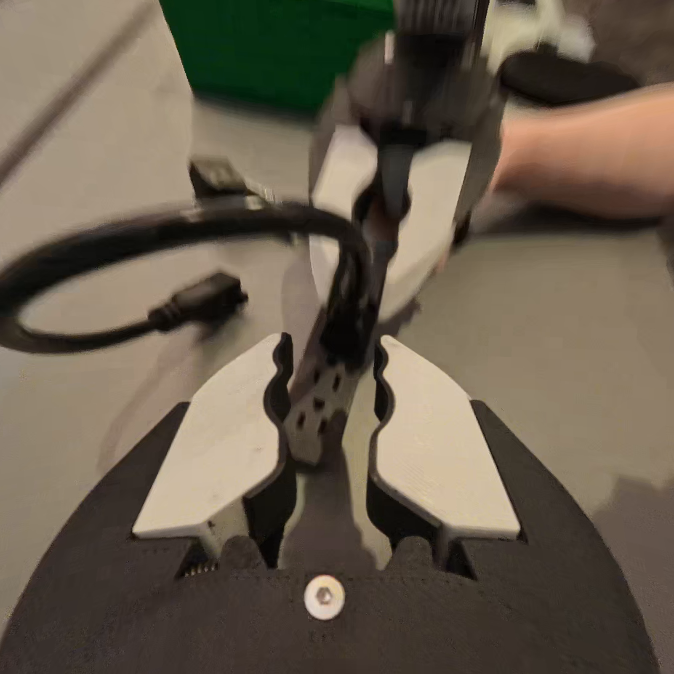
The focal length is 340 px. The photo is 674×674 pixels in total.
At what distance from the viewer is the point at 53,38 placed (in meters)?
0.40

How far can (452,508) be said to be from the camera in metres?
0.06

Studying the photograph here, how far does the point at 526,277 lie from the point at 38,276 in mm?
317

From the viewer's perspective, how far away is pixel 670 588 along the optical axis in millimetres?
185

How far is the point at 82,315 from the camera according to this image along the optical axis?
0.774 feet

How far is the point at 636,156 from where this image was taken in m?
0.29

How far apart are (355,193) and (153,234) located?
0.13m

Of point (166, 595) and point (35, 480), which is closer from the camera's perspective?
point (166, 595)

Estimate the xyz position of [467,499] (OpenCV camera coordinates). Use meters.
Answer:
(0.026, 0.033, 0.066)

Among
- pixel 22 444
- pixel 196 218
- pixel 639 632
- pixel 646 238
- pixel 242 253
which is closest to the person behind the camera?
pixel 639 632

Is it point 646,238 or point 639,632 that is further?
point 646,238

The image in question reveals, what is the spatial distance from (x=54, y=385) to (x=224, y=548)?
0.22m

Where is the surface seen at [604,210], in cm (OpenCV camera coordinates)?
(24.4, -11.4, 32.1)

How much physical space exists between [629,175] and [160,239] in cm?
37.4

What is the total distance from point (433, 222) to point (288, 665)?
0.557ft

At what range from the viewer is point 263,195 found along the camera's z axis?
0.31 m

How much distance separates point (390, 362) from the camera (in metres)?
0.11

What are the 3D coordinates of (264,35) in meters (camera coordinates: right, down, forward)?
(-0.064, -0.264, 0.319)

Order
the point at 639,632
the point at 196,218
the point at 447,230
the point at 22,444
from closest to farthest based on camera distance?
the point at 639,632 → the point at 196,218 → the point at 447,230 → the point at 22,444

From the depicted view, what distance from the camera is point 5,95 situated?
346 mm

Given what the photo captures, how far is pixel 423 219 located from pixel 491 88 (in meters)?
0.07

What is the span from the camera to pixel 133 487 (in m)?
0.07
